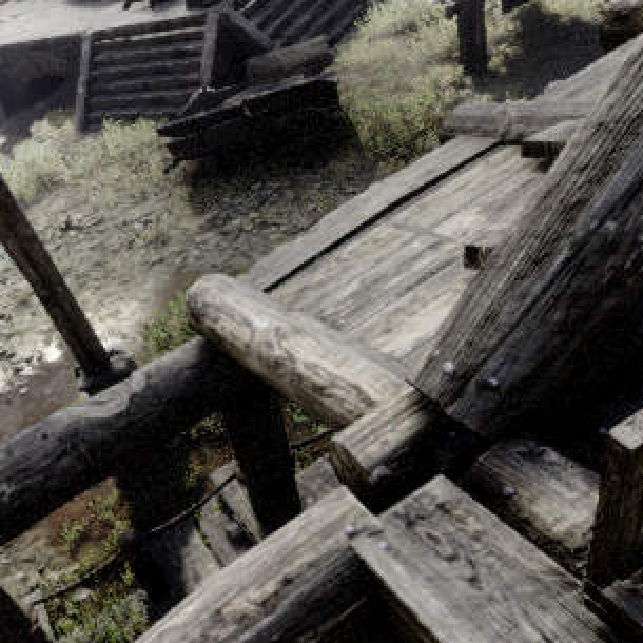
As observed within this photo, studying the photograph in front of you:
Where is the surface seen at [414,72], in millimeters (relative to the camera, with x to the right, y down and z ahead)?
(1710, -4618, 13870)

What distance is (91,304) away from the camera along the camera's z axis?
10220mm

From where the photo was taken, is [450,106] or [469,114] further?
[450,106]

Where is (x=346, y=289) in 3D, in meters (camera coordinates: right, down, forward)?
(0.13, -0.15, 3.71)

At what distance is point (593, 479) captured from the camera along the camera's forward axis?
200 centimetres

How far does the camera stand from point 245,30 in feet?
47.9

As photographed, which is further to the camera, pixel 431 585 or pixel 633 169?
pixel 633 169

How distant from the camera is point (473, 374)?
219 cm

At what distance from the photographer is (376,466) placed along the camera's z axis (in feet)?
7.24

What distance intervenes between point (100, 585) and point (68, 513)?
1.13m

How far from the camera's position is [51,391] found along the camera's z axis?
8760mm

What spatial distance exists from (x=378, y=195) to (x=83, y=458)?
8.28 feet

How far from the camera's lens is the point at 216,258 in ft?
34.0

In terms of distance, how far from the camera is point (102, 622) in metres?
5.56

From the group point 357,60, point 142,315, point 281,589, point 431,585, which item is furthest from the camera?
point 357,60

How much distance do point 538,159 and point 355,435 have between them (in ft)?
8.49

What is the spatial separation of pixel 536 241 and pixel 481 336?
32 centimetres

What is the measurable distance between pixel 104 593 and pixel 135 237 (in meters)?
6.87

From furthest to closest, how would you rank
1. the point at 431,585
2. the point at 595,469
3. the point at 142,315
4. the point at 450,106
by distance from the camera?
the point at 450,106 > the point at 142,315 > the point at 595,469 > the point at 431,585

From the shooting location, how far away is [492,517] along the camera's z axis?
1993mm

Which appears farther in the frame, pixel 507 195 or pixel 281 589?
pixel 507 195

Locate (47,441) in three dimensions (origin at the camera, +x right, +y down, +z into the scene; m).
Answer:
(-1.68, 0.74, 3.94)

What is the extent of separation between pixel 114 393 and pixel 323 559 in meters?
2.73
